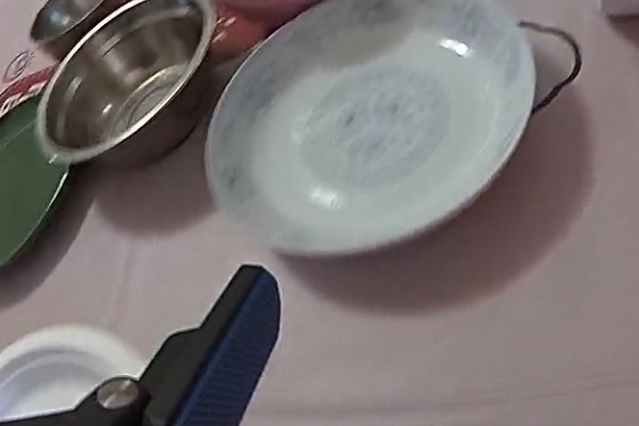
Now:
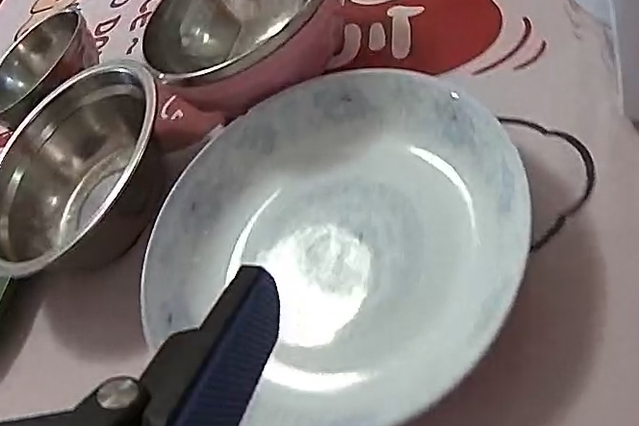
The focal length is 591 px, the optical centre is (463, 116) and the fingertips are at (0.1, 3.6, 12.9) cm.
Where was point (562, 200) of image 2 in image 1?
[557, 76]
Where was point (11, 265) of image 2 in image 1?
[74, 152]
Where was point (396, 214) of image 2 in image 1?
[422, 89]
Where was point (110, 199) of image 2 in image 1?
[168, 97]
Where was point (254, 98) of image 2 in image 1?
[300, 8]
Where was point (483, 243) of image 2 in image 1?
[495, 104]
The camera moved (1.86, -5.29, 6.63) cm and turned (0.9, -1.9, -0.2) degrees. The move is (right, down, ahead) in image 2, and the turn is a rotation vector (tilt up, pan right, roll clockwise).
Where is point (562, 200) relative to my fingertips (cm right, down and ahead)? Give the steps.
Match in image 1: (557, 76)
Lens distortion: small
Without the rotation = (557, 76) rotated by (-0.9, 1.9, 0.2) degrees = (577, 85)
Parallax in y = 85 - 200 = -115 px
Pixels from centre = 85 - 116 = -31 px
Depth = (focal length * move down - pixels from centre * move ahead) / parallax = (591 * (-5.29) - (-31) * 6.63) / (-115) = (-3126.39 - (-205.53)) / (-115) = -2920.86 / (-115) = 25.4 cm
Right of the camera = (x - centre x) * depth / focal length = (562 - 463) * 25.4 / 591 = 4.3 cm
Down from the camera = (y - centre y) * depth / focal length = (200 - 116) * 25.4 / 591 = 3.6 cm
Offset = (right, down, depth) - fingertips = (4.3, 3.6, 25.4) - (0.1, 3.6, 12.9) = (4.2, 0.0, 12.5) cm
Would the fingertips close on that exact spot? no
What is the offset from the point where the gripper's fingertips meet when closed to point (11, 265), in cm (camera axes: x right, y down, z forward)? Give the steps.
Match in image 1: (74, 152)
Lens distortion: too large to triangulate
Depth by eye: about 23.6 cm
Right of the camera: about -23.8 cm
Down from the camera: about 7.9 cm
Offset = (right, down, depth) - fingertips = (-23.8, 7.9, 23.6) - (0.1, 3.6, 12.9) = (-23.9, 4.3, 10.7) cm
Would the fingertips close on that exact spot? no
